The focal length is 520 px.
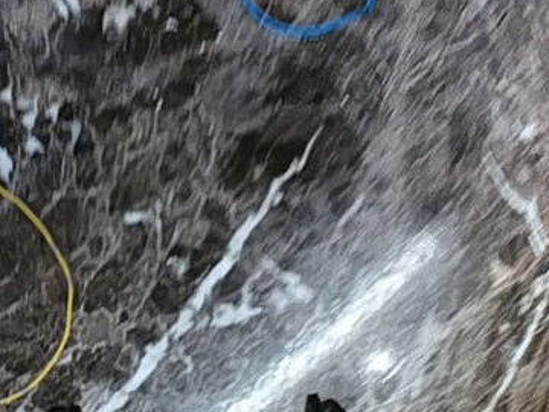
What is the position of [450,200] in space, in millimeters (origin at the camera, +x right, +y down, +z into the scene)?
(87, -1, 250)

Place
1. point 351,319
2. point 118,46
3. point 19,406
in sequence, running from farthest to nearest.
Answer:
point 351,319, point 118,46, point 19,406

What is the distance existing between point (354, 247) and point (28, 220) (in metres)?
0.137

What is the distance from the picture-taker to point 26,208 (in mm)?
182

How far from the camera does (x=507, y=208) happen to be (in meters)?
0.264

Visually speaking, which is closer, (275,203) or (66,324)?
(66,324)

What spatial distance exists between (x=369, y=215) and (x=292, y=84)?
0.221 ft

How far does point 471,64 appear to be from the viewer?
262 millimetres

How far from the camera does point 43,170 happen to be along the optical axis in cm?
18.6

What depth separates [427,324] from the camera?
0.794 feet

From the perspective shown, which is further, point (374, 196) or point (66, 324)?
point (374, 196)

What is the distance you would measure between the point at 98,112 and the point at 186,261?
6.9 cm

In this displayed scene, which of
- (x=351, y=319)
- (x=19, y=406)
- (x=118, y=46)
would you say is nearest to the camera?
(x=19, y=406)

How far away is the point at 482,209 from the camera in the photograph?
258 millimetres

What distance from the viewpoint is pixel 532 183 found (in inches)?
10.74

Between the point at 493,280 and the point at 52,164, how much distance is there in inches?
8.63

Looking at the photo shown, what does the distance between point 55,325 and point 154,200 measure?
0.063 meters

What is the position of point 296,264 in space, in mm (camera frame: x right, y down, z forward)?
(9, 25, 220)

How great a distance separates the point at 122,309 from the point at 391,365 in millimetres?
125

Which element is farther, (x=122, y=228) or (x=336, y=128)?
(x=336, y=128)

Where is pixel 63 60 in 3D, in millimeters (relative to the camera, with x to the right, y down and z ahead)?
(-83, -58, 190)

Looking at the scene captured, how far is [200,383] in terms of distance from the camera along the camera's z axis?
8.00 inches

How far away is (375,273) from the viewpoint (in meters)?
0.233
